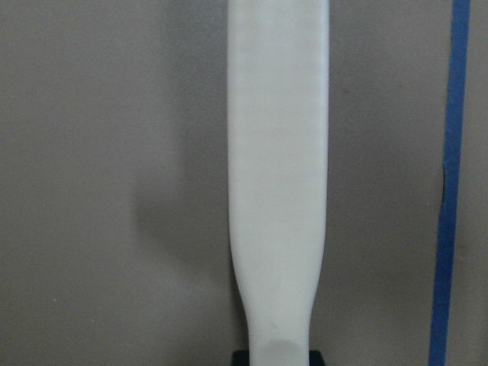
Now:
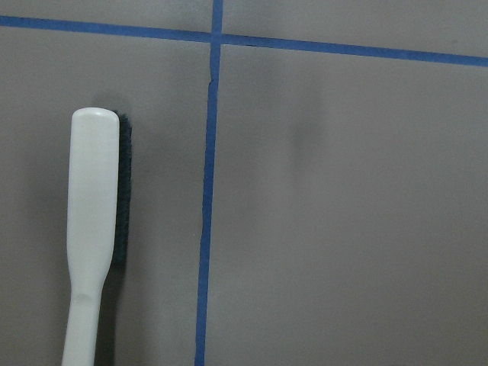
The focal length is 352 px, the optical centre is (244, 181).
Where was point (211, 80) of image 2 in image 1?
out of view
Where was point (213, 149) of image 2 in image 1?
[463, 50]
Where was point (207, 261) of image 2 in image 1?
[451, 251]
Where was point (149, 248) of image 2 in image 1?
[351, 228]
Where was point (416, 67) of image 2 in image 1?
out of view
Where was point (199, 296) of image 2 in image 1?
[435, 313]
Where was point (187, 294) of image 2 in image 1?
[415, 308]
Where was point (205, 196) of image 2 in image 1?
[449, 136]
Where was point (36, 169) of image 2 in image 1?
[160, 94]
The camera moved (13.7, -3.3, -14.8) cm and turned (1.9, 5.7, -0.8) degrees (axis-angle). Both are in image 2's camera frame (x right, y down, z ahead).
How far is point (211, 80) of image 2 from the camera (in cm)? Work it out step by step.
Match in image 1: out of view, so can't triangulate
Depth: about 35.8 cm
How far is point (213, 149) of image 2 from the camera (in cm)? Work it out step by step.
Match in image 1: (463, 50)
Lens distortion: small
Without the rotation = (463, 50) rotated by (-1.9, -5.7, 0.8) degrees = (417, 72)
Shift in x = 417 - 213 = 204 px
Pixels from centre = 417 - 244 = 173 px
Depth = (focal length * move right - pixels from centre * move ahead) / shift = (352 * 13.7 - 173 * (-14.8)) / 204 = (4822.4 - (-2560.4)) / 204 = 7382.8 / 204 = 36.2 cm
